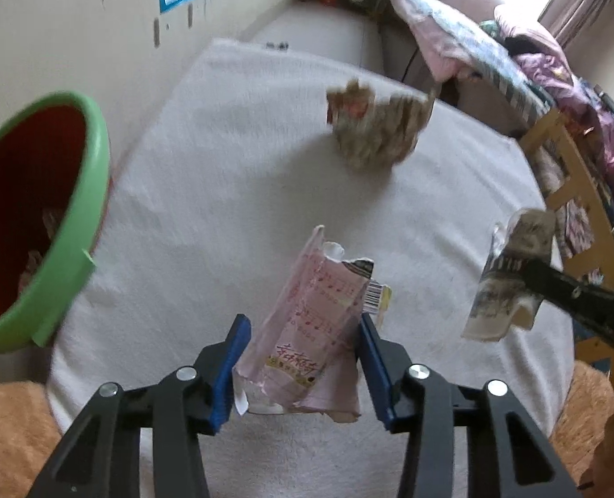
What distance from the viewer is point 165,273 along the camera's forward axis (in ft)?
0.51

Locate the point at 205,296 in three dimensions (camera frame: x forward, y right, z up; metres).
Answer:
(0.155, -0.061, -0.028)

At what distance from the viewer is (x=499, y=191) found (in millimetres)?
282

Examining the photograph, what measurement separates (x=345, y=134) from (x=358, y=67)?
1284 mm

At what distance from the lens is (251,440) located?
12.7 centimetres

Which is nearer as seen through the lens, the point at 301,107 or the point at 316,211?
the point at 316,211

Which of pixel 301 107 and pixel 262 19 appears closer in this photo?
pixel 301 107

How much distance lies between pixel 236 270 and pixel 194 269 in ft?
0.09

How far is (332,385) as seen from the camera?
0.10 m

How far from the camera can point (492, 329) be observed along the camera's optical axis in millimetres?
125

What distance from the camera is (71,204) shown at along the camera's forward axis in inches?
4.83

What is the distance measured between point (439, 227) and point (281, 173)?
0.468 ft

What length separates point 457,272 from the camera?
0.21 metres

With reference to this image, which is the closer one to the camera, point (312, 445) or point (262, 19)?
point (312, 445)

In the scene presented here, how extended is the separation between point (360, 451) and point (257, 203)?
0.18 meters

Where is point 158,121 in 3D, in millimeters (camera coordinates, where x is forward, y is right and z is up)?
(199, -131, 113)

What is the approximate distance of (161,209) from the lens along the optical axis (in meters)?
0.17

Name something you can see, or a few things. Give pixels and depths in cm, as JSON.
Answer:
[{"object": "pink wrapper", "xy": [310, 323], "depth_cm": 8.9}, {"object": "green-rimmed bin", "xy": [81, 220], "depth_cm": 13.0}, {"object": "cloth", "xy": [260, 172], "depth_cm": 20.1}]
